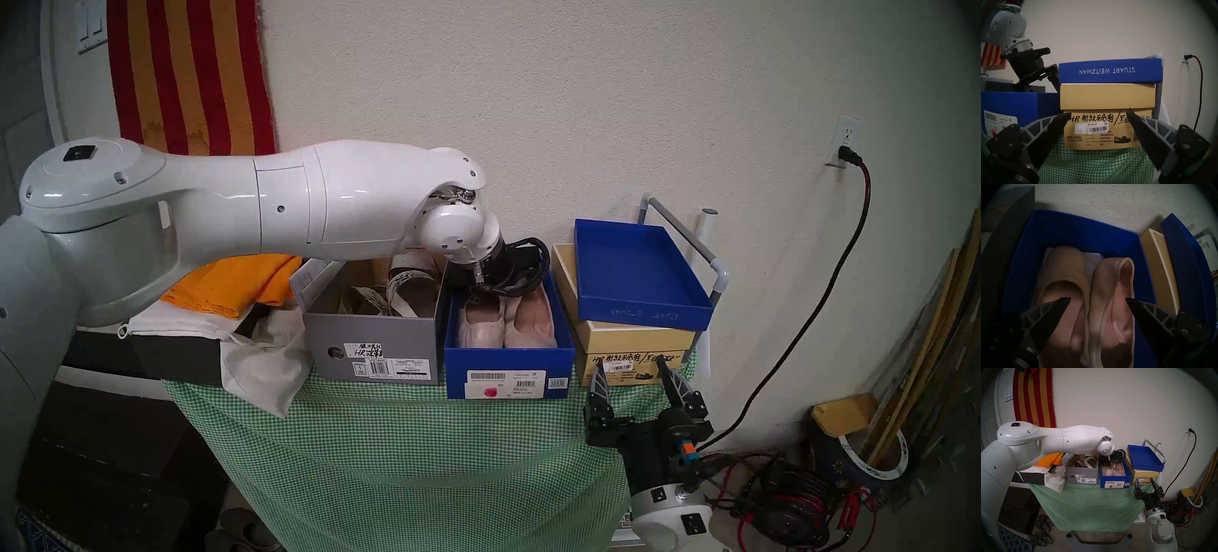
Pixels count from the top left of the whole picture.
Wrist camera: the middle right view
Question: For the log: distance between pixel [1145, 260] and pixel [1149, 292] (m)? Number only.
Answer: 0.050

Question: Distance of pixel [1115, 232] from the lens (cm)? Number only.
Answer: 14.7

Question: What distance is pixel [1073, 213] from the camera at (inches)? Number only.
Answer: 7.2

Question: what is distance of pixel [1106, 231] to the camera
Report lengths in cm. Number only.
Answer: 14.3

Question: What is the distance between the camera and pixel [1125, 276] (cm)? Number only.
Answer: 14.8

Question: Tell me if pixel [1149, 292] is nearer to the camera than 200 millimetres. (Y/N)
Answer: Y.

